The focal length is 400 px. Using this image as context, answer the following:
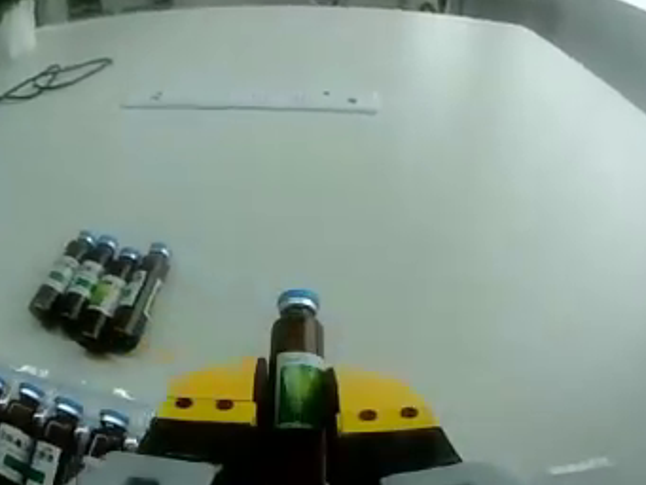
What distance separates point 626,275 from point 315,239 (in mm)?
229

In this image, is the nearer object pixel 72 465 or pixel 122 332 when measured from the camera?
pixel 72 465

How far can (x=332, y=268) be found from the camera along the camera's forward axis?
242 mm

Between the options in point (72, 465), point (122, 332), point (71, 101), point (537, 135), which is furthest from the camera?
point (71, 101)

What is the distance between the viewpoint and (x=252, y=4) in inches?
41.72

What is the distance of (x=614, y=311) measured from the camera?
0.690 feet

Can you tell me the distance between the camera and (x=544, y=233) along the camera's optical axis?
0.875ft

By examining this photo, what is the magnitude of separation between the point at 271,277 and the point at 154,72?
0.411 m

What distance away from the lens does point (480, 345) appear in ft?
0.659

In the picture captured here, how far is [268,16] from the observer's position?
755 mm

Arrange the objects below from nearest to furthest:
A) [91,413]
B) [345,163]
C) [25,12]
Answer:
[91,413]
[345,163]
[25,12]

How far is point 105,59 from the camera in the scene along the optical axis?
54.3cm

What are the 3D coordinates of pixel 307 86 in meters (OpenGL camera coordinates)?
(-0.017, 0.185, -0.452)

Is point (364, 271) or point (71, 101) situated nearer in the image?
point (364, 271)

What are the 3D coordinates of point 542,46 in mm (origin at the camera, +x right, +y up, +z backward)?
(494, 407, -709)

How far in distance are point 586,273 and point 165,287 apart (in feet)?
0.897

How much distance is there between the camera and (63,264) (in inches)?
8.11

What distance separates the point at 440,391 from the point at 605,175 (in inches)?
11.78

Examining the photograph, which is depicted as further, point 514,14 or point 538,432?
point 514,14

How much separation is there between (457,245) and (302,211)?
0.110 metres

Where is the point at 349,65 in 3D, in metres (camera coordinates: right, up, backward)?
(0.038, 0.243, -0.514)

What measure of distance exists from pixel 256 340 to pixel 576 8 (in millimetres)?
1527

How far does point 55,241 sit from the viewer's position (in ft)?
0.791
